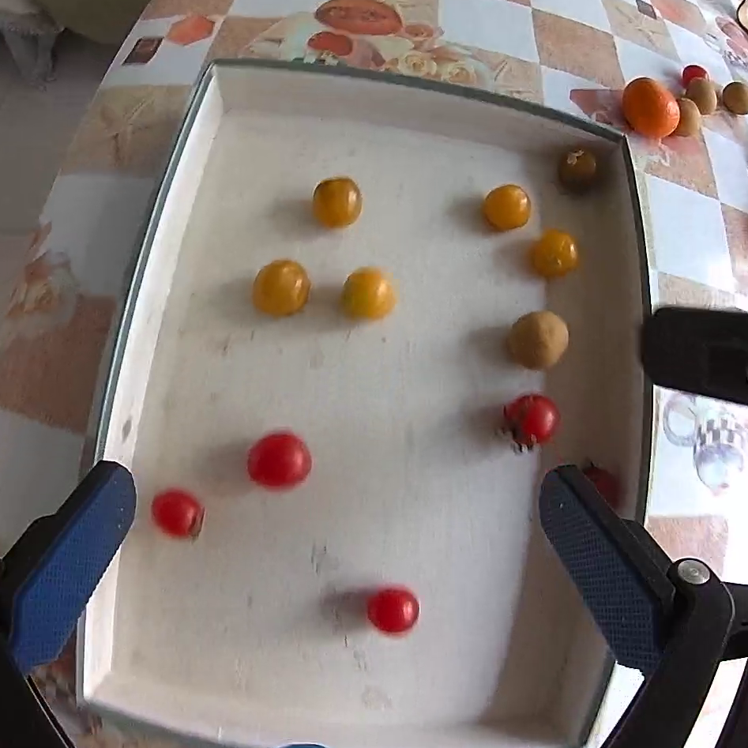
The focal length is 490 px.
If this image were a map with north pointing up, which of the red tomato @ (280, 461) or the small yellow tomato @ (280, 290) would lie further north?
The small yellow tomato
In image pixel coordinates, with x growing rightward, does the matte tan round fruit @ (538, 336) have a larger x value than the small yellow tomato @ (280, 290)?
Yes
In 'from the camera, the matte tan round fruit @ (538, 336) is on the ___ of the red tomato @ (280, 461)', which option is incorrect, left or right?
Left
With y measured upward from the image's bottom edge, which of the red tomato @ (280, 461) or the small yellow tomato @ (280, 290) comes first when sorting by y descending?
The small yellow tomato
